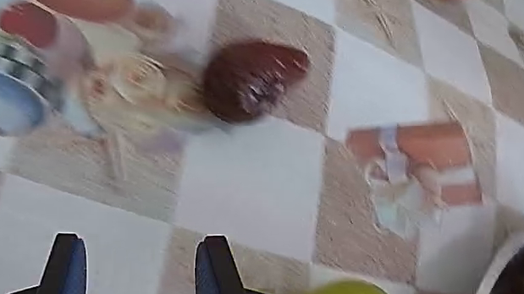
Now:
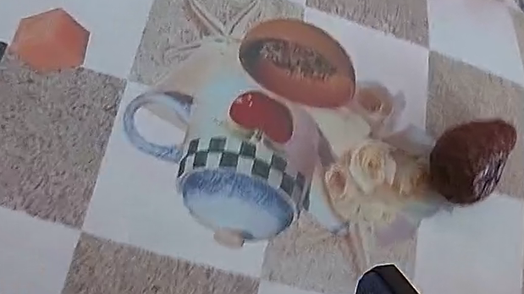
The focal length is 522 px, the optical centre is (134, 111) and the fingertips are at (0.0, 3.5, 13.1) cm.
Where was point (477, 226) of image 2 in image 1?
[261, 153]
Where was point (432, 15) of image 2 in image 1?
out of view
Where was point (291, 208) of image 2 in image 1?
[43, 108]
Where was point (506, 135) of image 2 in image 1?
[286, 57]
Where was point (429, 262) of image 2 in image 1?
[200, 181]
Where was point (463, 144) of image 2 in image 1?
[229, 58]
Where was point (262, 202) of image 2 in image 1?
[15, 100]
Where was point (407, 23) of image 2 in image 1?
out of view
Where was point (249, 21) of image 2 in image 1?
out of view
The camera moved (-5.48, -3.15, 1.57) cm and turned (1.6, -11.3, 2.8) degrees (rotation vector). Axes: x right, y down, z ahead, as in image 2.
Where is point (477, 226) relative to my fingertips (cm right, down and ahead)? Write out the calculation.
In image 1: (261, 153)
Lens distortion: too large to triangulate
Estimated depth ≈ 19.2 cm
Right of the camera ≈ 15.3 cm
Down from the camera ≈ 5.1 cm
From the fingertips = (right, down, depth) - fingertips = (15.3, 5.1, 19.2) - (0.0, 3.5, 13.1) = (15.3, 1.6, 6.1) cm
Would the fingertips close on that exact spot? no
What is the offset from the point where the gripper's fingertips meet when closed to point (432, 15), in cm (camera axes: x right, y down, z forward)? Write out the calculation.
In image 1: out of view, so can't triangulate
Estimated depth ≈ 23.4 cm
Right of the camera ≈ 15.4 cm
Down from the camera ≈ -5.0 cm
From the fingertips = (right, down, depth) - fingertips = (15.4, -5.0, 23.4) - (0.0, 3.5, 13.1) = (15.4, -8.5, 10.3) cm
Would the fingertips close on that exact spot? no
